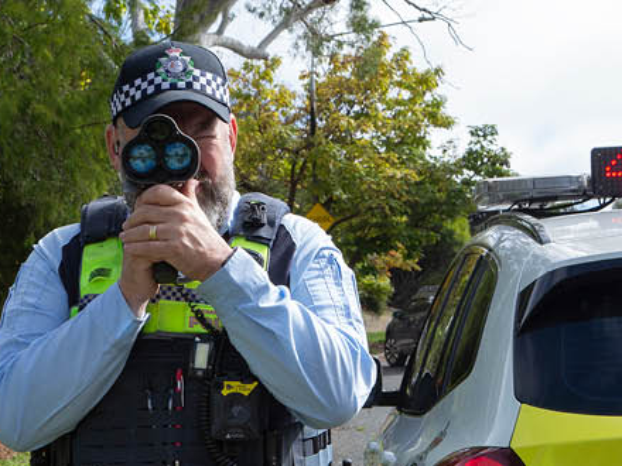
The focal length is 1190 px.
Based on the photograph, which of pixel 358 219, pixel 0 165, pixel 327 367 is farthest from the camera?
pixel 358 219

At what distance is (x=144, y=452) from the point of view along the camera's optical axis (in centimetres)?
208

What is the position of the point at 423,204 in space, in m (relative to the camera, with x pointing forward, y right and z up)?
(33.82, 3.18, 0.82)

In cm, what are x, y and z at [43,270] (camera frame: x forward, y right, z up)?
(221, -50, -7)

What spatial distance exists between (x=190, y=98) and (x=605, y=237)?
985 millimetres

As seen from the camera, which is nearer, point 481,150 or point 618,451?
point 618,451

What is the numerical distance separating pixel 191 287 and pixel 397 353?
20.2 m

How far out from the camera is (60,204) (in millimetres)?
10009

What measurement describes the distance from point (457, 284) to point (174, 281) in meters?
1.97

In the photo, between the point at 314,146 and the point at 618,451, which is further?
the point at 314,146

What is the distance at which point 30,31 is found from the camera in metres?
9.25

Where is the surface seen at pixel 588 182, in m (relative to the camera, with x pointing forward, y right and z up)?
(4.28, 0.99, 0.18)

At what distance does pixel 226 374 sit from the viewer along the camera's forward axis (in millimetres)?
2084

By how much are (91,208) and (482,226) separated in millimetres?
2105

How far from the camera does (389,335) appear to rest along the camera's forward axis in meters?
23.0

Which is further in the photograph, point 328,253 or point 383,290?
point 383,290

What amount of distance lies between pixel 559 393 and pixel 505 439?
0.49 feet

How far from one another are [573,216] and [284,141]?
20944 millimetres

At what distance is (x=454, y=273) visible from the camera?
12.9 feet

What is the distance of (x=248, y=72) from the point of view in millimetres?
21723

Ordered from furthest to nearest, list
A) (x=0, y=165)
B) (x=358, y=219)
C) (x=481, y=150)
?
(x=481, y=150) → (x=358, y=219) → (x=0, y=165)

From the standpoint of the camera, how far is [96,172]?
387 inches

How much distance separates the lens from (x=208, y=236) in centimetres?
185
